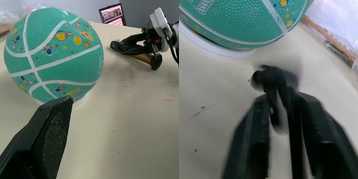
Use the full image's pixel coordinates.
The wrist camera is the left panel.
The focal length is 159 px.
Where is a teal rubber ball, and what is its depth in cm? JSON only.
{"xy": [53, 55], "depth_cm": 21.8}
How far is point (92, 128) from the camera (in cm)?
27.4
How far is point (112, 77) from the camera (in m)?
0.41
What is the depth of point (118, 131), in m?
0.27
